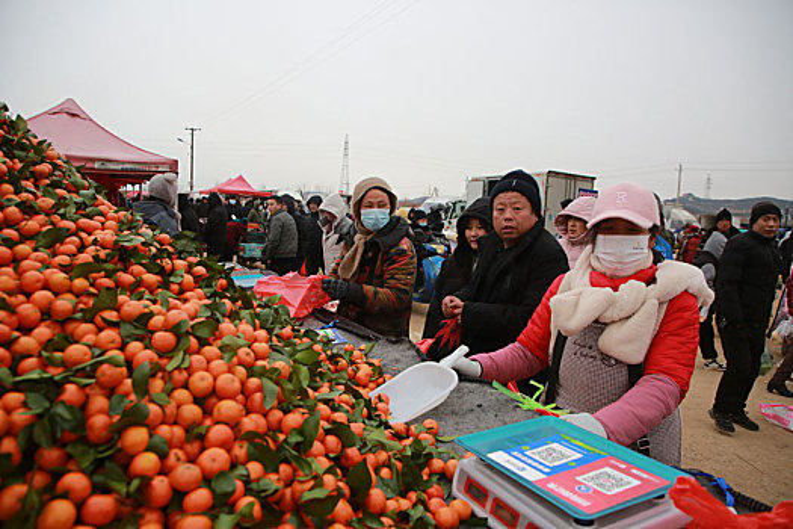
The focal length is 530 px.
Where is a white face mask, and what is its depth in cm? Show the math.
Location: (623, 254)
Edge pixels: (594, 253), (651, 254)
Size in the image = sqrt((651 - 594)**2 + (254 - 253)**2) = 57 px
True size ~ 17.3 cm
Distance = focal length * true size / size in the image = 530 * 17.3 / 57 = 160.9 cm
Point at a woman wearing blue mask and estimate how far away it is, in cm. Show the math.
Location: (375, 263)
Edge pixels: (375, 177), (376, 331)
Size in the image = sqrt((376 - 375)**2 + (331 - 177)**2) = 154 px
True size ~ 73.9 cm
Distance = focal length * true size / size in the image = 530 * 73.9 / 154 = 254.3 cm
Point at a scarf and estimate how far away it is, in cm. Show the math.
Location: (623, 306)
Edge pixels: (552, 318), (712, 292)
Size in the image = sqrt((712 - 552)**2 + (318 - 292)**2) = 162 px
True size ~ 46.4 cm
Distance = focal length * true size / size in the image = 530 * 46.4 / 162 = 151.8 cm
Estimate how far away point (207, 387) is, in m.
1.054
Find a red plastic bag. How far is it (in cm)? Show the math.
Location: (293, 292)
Edge pixels: (256, 284), (330, 300)
Size in the image = sqrt((330 - 256)**2 + (300 - 284)**2) = 76 px
True size ~ 36.5 cm
Distance = focal length * true size / size in the image = 530 * 36.5 / 76 = 254.5 cm
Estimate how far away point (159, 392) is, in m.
1.013
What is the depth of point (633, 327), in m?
1.495
